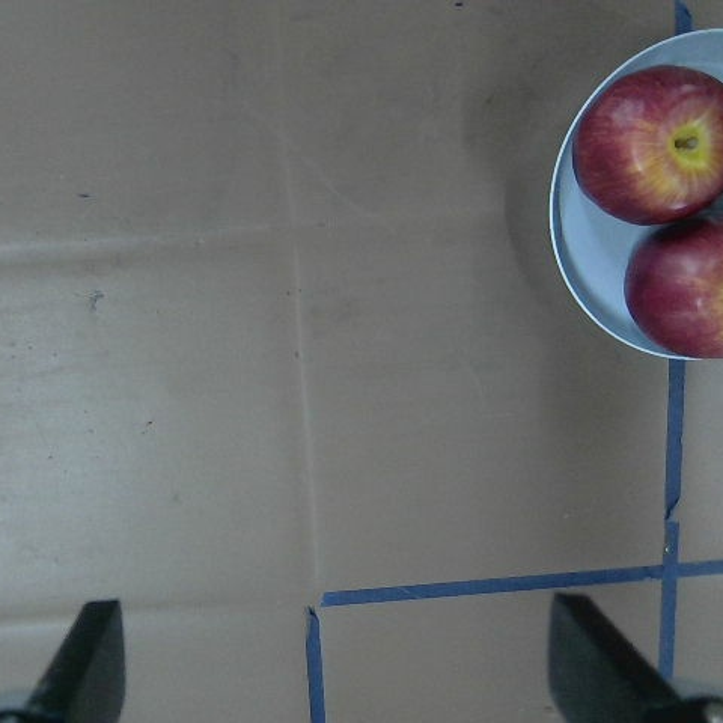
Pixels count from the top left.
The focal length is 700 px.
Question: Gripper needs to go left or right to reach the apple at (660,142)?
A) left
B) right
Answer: B)

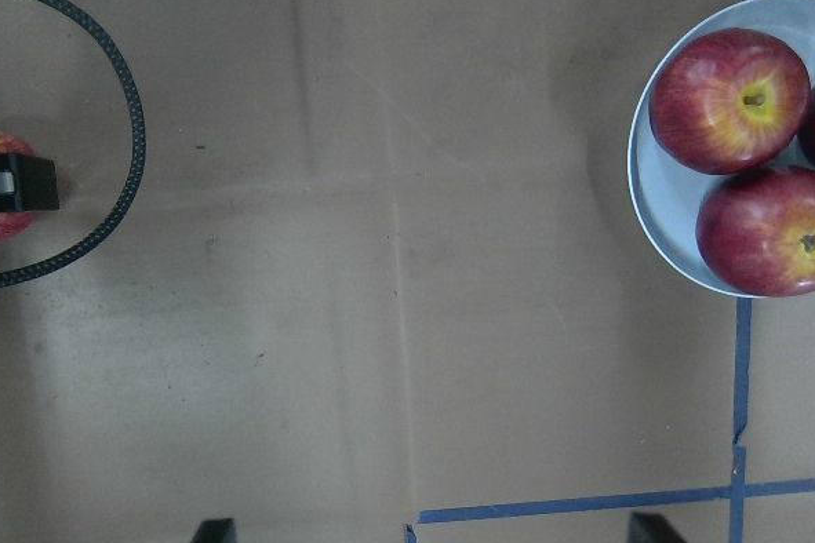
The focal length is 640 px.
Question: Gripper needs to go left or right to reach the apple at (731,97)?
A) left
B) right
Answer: B)

